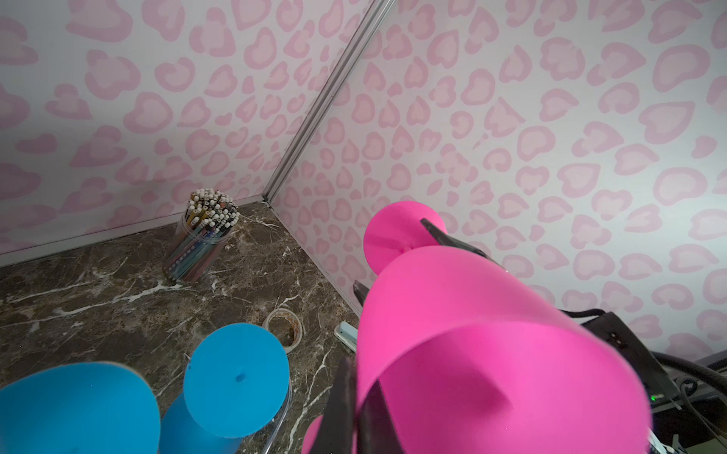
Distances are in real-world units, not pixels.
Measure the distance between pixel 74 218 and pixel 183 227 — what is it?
0.191m

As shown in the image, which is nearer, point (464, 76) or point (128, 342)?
point (128, 342)

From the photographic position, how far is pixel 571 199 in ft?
1.856

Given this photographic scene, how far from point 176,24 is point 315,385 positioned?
65.4cm

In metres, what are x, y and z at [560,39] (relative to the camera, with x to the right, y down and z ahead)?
(0.414, -0.352, 0.510)

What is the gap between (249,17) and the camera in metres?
0.423

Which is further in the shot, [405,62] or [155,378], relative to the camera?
[405,62]

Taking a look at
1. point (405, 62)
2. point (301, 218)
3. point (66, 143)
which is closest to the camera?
point (66, 143)

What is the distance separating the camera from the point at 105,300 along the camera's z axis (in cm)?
42.9

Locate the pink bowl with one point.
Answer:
(491,333)

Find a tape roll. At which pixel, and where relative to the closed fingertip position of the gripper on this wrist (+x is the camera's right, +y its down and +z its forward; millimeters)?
[283,326], offset (-166, 170, 508)

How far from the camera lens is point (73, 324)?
0.387 metres

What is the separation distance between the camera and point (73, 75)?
316 mm

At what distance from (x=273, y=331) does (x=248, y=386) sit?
16.31 inches

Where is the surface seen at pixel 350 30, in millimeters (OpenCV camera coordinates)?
(-8, -441, 609)

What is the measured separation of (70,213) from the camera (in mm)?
435

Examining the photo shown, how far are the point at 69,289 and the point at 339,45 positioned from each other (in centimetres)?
69.8

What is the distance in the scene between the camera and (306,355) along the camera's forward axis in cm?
59.7

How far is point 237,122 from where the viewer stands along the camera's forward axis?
1.851 feet
